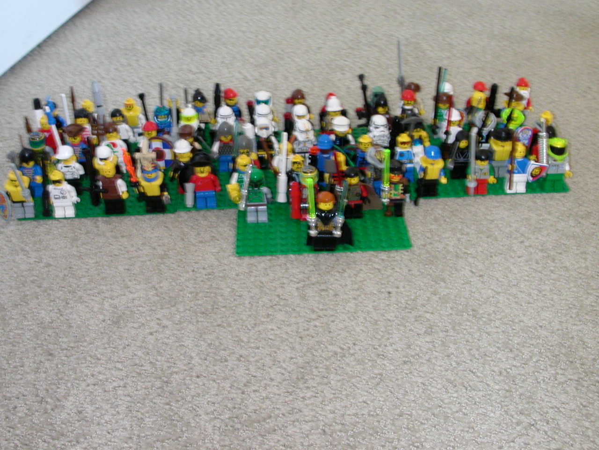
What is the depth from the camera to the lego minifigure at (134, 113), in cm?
66.4
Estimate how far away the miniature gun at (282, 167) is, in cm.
59.1
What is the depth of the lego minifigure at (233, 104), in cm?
67.4
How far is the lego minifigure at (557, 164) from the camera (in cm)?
59.2
